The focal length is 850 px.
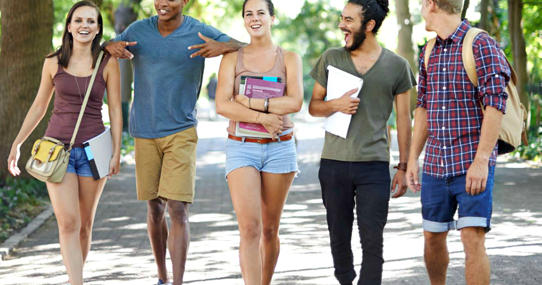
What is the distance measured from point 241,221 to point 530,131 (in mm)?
15478

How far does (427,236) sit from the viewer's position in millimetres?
5284

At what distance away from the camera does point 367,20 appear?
5.35m

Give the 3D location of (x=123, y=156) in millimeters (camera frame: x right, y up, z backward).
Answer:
(-3417, -331, -19790)

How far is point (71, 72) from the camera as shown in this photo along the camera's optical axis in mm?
5895

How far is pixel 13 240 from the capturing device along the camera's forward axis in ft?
29.1

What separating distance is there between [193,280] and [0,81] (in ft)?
20.9

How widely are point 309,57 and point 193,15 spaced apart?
635 inches

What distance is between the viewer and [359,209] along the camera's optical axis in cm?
539

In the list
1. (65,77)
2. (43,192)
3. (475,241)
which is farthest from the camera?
(43,192)

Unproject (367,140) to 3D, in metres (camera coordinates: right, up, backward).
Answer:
(0.60, 0.01, -5.36)

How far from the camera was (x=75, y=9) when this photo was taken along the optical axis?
5904 mm

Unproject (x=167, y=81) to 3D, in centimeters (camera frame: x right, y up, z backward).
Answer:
(-72, 43, -597)

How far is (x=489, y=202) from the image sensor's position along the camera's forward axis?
4.96 meters

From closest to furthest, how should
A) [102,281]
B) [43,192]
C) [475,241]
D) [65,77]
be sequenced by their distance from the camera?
1. [475,241]
2. [65,77]
3. [102,281]
4. [43,192]

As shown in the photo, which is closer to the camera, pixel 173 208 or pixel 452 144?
pixel 452 144

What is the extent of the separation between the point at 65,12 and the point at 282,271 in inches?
1093

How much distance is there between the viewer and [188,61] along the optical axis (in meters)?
6.01

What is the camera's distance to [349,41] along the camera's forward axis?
17.7 ft

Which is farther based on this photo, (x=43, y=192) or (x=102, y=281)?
(x=43, y=192)

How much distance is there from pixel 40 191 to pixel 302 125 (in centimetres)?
2496

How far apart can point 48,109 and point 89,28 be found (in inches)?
256

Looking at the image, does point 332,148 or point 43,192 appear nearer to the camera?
point 332,148
